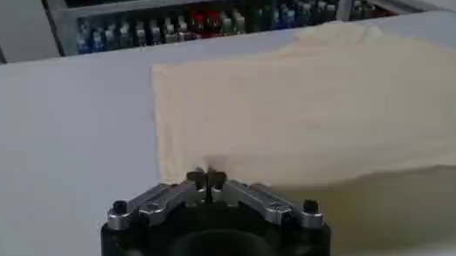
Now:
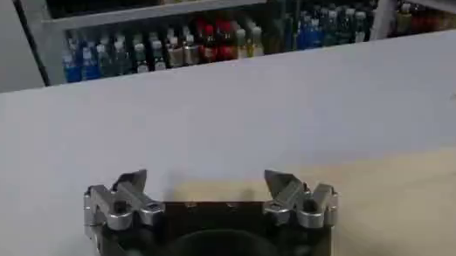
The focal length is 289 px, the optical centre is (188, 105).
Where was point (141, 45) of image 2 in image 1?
[143, 31]
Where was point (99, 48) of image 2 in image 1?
[107, 33]
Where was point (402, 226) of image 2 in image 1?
[258, 112]
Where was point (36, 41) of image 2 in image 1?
[56, 26]
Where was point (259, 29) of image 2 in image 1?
[243, 18]
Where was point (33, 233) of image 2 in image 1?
[85, 118]
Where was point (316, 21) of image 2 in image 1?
[292, 12]
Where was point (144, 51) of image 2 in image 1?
[145, 36]
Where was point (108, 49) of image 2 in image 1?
[115, 34]
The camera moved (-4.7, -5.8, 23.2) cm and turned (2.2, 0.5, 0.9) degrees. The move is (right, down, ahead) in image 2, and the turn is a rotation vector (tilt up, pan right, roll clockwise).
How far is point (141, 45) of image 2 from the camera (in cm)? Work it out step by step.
In image 1: (143, 31)
Lens distortion: small
With the camera's turn undone = (143, 31) rotated by (-2.2, -0.5, -0.9) degrees = (140, 43)
Shift in y = 43 - 45 = -2 px, too small to triangulate
Estimated depth: about 119.0 cm
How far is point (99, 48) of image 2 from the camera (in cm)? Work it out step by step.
In image 1: (107, 33)
Lens distortion: small
With the camera's turn undone = (107, 33) rotated by (-2.2, -0.5, -0.9) degrees = (104, 46)
Shift in x = 104 - 99 = 5 px, too small to triangulate
Estimated depth: about 115.3 cm
